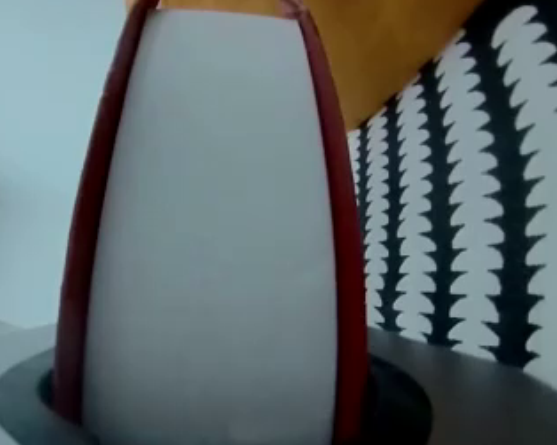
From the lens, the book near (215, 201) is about 7.0 cm away.
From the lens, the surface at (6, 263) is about 134.5 cm away.
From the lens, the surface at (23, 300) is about 135.9 cm away.
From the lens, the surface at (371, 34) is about 17.8 cm away.
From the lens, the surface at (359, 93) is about 25.7 cm away.
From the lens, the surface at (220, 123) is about 7.6 cm away.
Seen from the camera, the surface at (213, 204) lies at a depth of 7.0 cm.
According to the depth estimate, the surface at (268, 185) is 7.6 cm from the camera.
